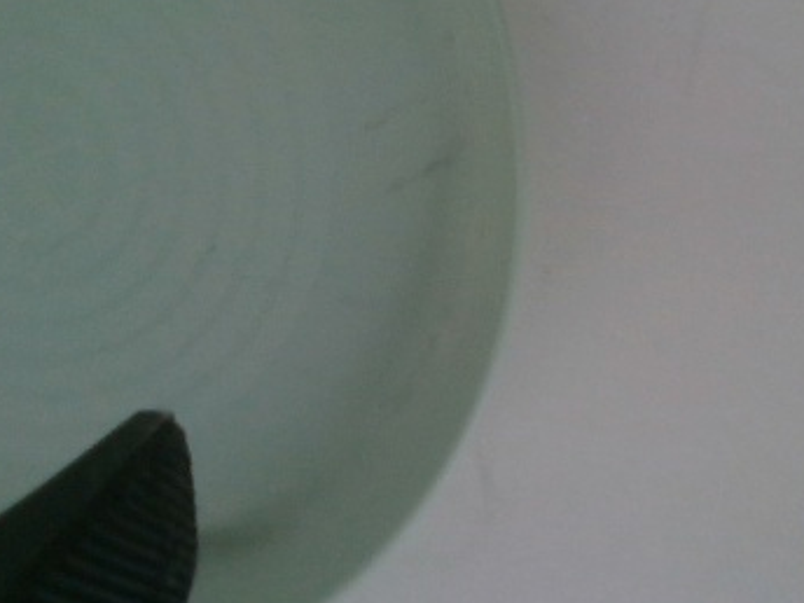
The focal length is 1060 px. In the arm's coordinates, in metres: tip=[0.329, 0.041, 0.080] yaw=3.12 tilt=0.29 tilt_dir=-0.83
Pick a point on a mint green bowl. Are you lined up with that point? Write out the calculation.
Mint green bowl: at (115, 157)
Where the gripper would land: (573, 326)
Gap right in the image ~ -0.084 m
Gap up in the image ~ 0.028 m
Image right, in the arm's axes = (cos(yaw), sin(yaw)) = (cos(3.12), sin(3.12)) = (-1.000, 0.022)
Image up, in the arm's axes = (-sin(yaw), cos(yaw)) = (-0.022, -1.000)
Move = gap right * image right + gap up * image up = -0.084 * (-1.000, 0.022) + 0.028 * (-0.022, -1.000) = (0.083, -0.030) m
New position = tip + move = (0.329, 0.041) + (0.083, -0.030) = (0.412, 0.011) m
Length of the move = sqrt(0.083**2 + (-0.030)**2) = 0.088 m
Lined up (within 0.02 m)? 0.088 >= 0.02, so no
